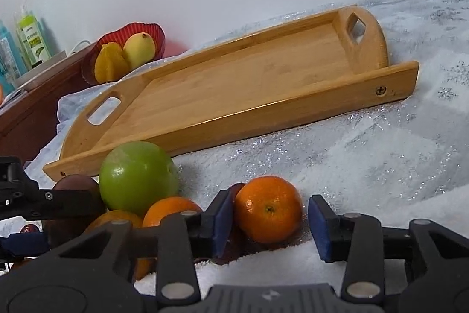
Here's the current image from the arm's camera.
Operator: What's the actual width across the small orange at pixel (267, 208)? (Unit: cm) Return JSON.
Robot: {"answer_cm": 3.1}
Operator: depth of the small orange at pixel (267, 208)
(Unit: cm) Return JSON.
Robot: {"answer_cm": 13.4}
